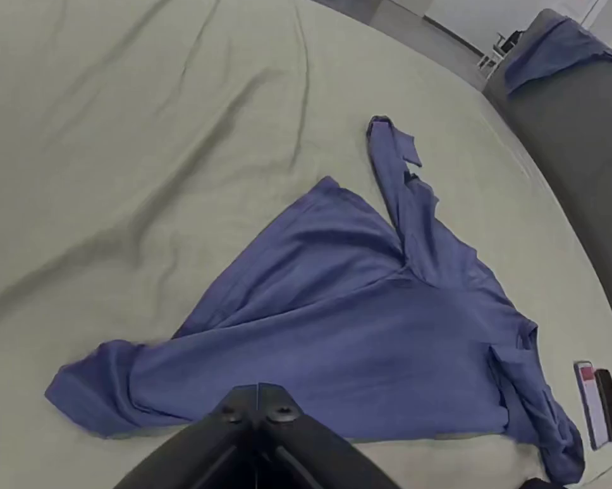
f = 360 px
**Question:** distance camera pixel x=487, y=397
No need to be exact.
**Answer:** 38 centimeters

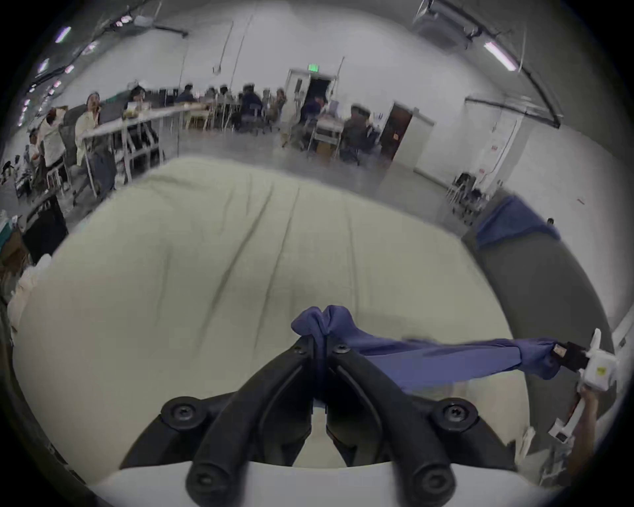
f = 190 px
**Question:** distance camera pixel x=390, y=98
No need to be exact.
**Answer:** 453 centimeters

